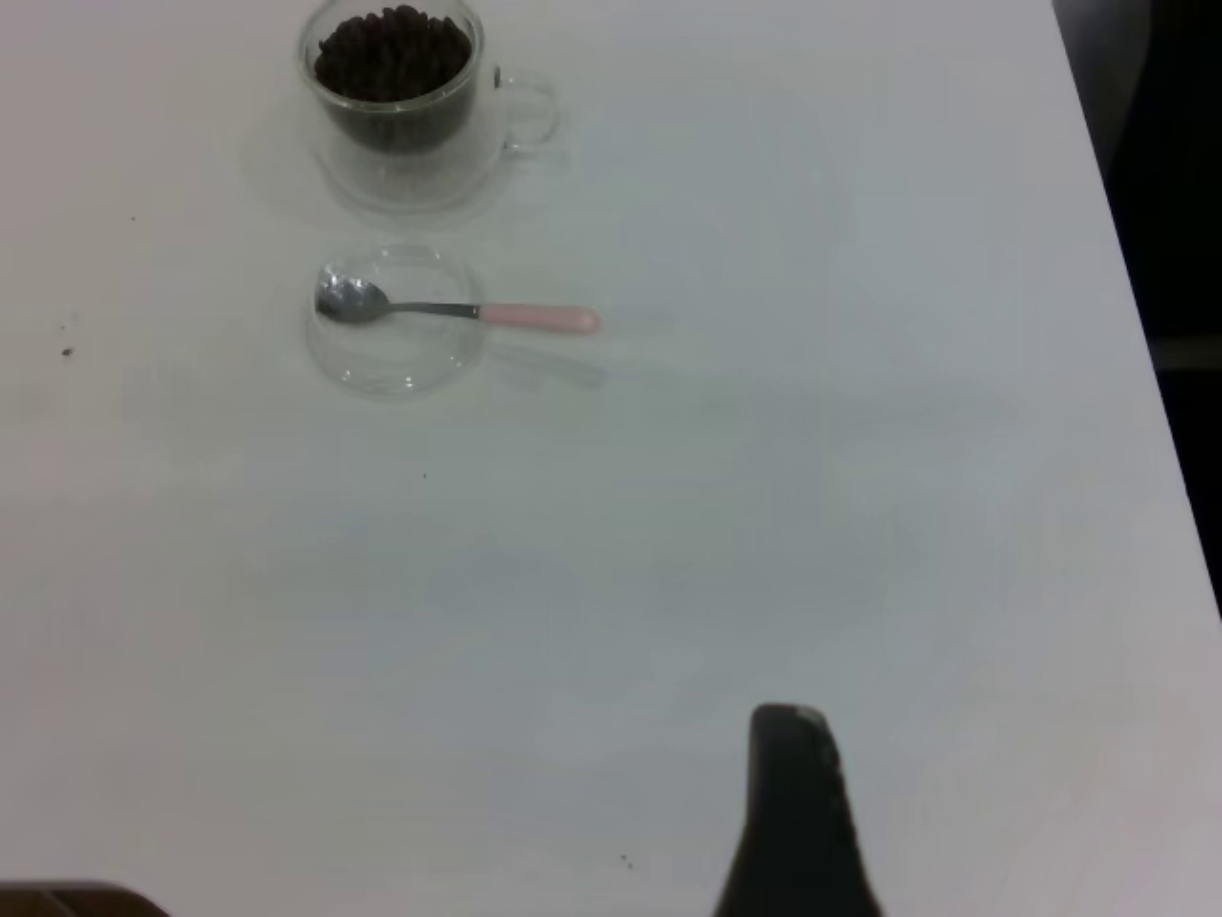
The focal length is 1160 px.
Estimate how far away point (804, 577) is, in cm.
49.3
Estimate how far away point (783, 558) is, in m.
0.50
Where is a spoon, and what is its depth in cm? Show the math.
Position in the image: (350, 300)
Edge pixels: (315, 296), (592, 332)
Span in the image = √((592 - 315)² + (332 - 296)²) = 279 px
Physical span ≈ 13.4 cm
Depth = focal length · physical span / span in the image = 1160 · 13.4 / 279 = 55.7 cm
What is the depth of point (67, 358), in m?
0.55
